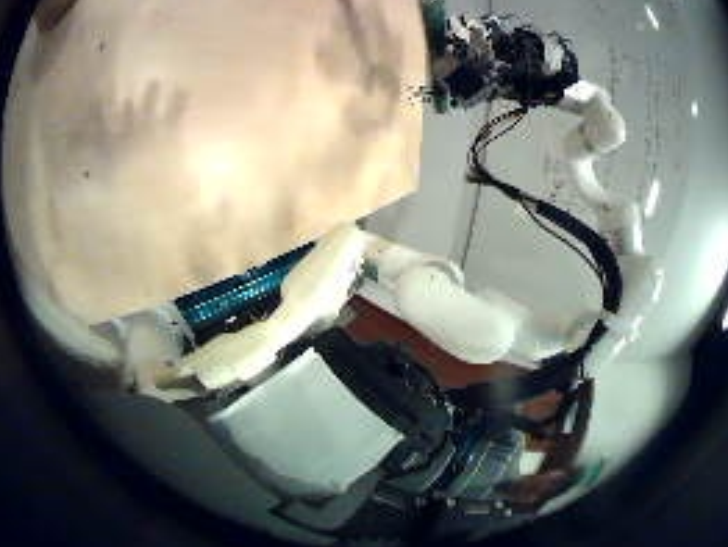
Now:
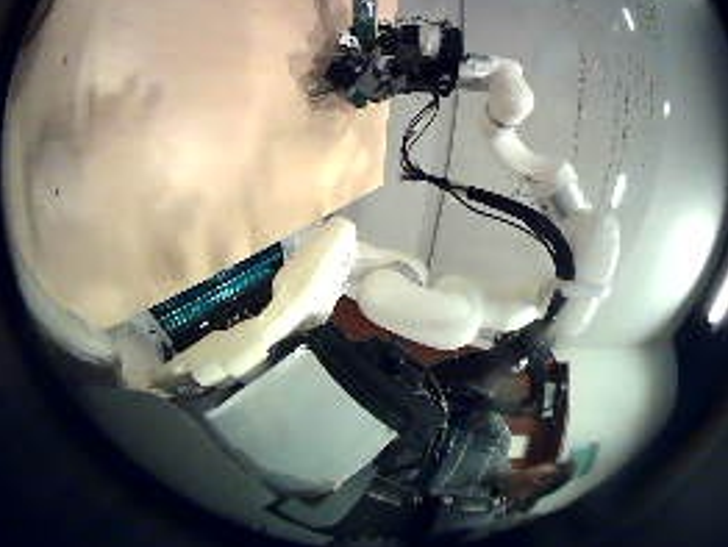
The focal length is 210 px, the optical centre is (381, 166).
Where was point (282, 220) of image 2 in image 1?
[310, 222]
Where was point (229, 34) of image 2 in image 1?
[259, 35]
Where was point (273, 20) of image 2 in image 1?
[303, 23]
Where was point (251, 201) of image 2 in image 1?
[280, 201]
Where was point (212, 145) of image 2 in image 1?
[242, 144]
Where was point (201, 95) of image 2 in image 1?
[232, 94]
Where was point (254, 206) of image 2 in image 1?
[283, 207]
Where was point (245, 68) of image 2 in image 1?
[276, 68]
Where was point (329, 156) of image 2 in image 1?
[359, 160]
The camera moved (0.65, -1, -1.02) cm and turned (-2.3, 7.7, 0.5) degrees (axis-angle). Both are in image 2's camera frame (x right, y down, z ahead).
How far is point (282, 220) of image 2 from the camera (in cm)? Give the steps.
Match in image 1: (310, 222)
Lens distortion: too large to triangulate
Depth ~ 35.9 cm
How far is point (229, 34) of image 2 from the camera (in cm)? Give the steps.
Match in image 1: (259, 35)
Lens distortion: too large to triangulate
Depth ~ 21.1 cm
